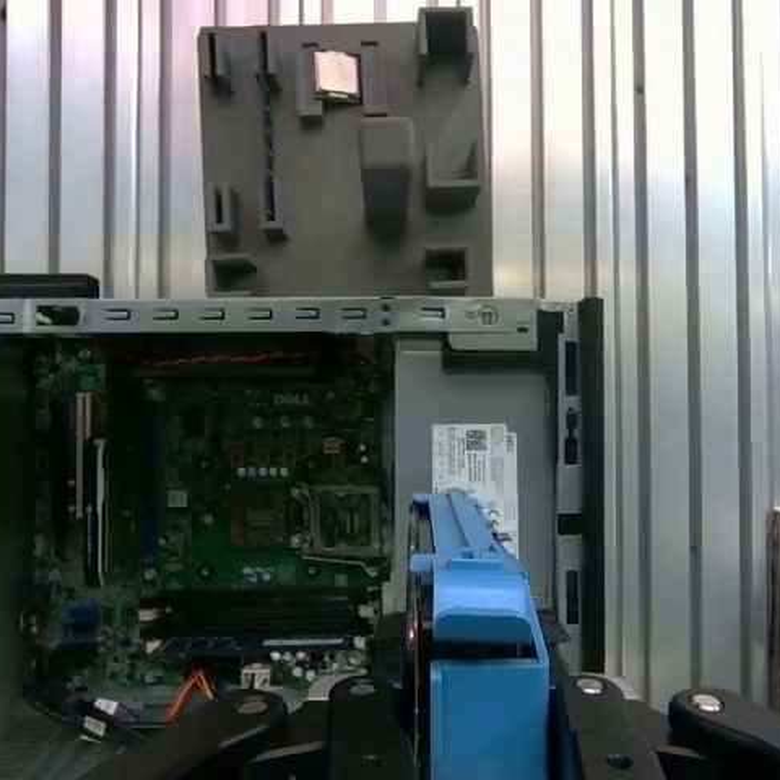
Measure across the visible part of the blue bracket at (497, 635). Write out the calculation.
Real size: about 2.0 cm
Edge pixels: (433, 642), (540, 631)
Size in the image = sqrt((540 - 433)^2 + (642 - 631)^2) = 108 px
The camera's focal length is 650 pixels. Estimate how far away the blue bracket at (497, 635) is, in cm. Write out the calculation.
Distance = focal length * real size / size in the image = 650 * 2.0 / 108 = 12.0 cm
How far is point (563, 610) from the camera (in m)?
0.31
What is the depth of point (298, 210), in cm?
47.1
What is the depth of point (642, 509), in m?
0.49
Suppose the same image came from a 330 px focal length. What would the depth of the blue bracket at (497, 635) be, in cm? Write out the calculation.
Distance = focal length * real size / size in the image = 330 * 2.0 / 108 = 6.1 cm
